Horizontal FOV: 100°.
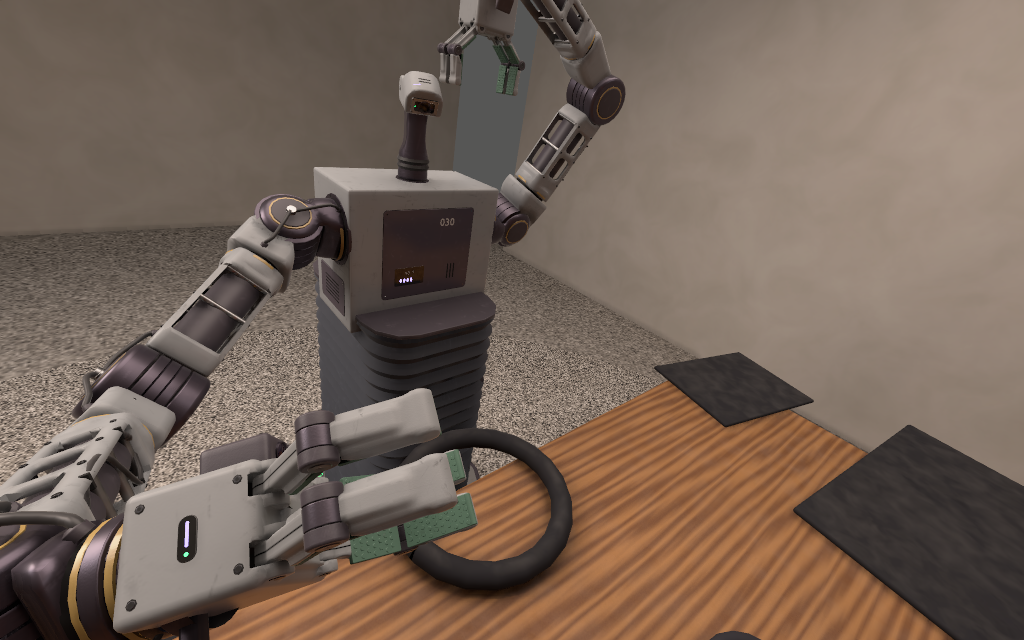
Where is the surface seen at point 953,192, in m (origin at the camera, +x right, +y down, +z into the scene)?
(2.017, -0.583, 1.969)

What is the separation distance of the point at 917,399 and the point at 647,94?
239.9 cm

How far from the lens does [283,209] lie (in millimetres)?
733

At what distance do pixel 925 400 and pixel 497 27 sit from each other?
8.940ft

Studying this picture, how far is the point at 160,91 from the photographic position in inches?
125.54

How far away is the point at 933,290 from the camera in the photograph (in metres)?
2.08

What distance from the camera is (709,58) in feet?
8.65

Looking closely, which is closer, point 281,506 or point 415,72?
point 281,506

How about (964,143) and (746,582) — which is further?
(964,143)

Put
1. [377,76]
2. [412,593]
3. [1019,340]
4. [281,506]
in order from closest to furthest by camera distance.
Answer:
[281,506]
[412,593]
[1019,340]
[377,76]

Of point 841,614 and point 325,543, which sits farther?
point 841,614

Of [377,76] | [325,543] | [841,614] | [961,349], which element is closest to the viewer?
[325,543]

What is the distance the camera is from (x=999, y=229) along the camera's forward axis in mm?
1886

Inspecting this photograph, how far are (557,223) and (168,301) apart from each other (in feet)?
9.42

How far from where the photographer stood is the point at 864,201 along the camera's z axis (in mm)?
2213

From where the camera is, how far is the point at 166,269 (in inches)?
116.73

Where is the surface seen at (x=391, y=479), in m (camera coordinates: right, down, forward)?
(-0.048, 0.064, 0.172)

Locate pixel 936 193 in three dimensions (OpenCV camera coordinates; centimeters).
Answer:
(198.1, -59.0, 201.1)

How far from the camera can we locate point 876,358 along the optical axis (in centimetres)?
229.8

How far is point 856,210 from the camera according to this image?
2.24m

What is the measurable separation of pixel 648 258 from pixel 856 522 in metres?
2.55

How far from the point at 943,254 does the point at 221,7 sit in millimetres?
4787

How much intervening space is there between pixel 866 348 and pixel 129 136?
16.575 feet
